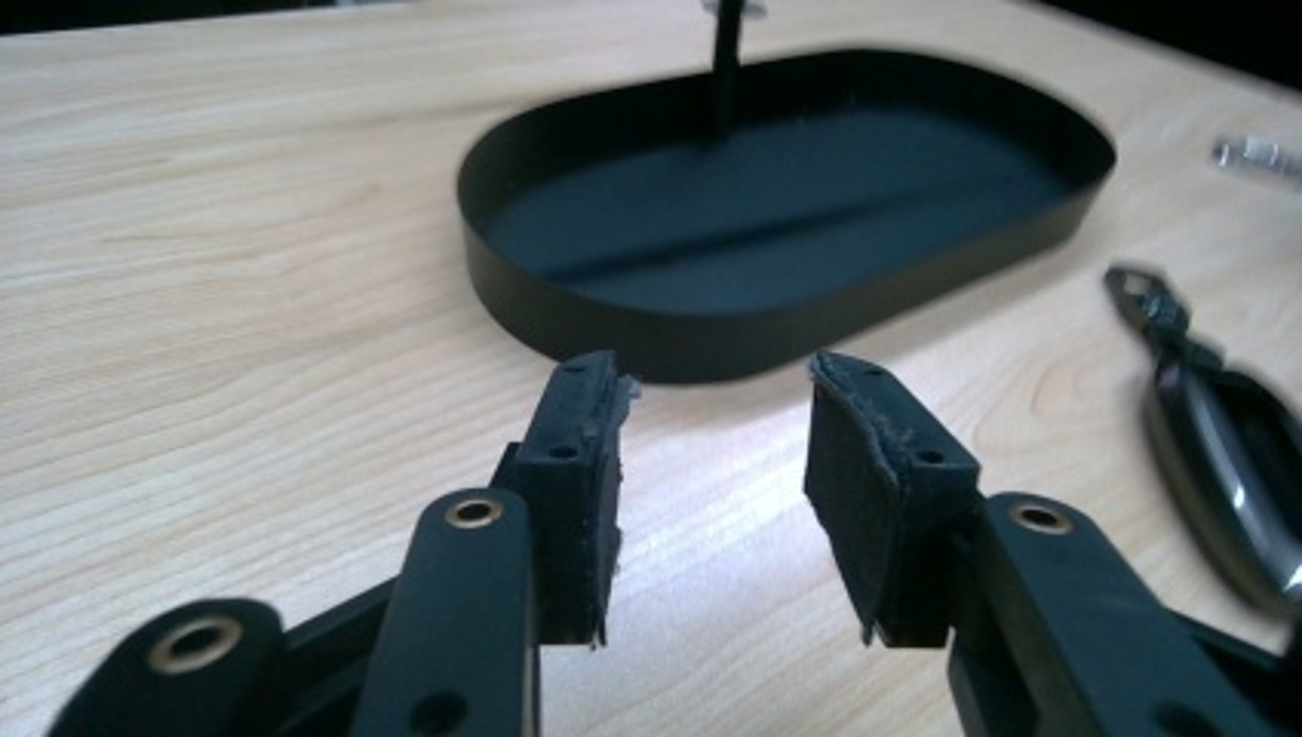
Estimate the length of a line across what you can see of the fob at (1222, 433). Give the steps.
Physical span: about 3.9 cm
Endpoints: (1158, 466), (1281, 404)
Span in pixels = sqrt((1281 - 1158)^2 + (466 - 404)^2) = 138 px
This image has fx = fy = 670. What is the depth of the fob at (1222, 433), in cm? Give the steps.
Distance from the camera = focal length * physical span / span in pixels = 670 * 3.9 / 138 = 18.9 cm
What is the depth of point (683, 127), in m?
0.319
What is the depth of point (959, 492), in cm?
7.3
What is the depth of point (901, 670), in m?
0.149
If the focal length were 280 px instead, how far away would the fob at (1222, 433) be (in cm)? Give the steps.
Distance from the camera = focal length * physical span / span in pixels = 280 * 3.9 / 138 = 7.9 cm
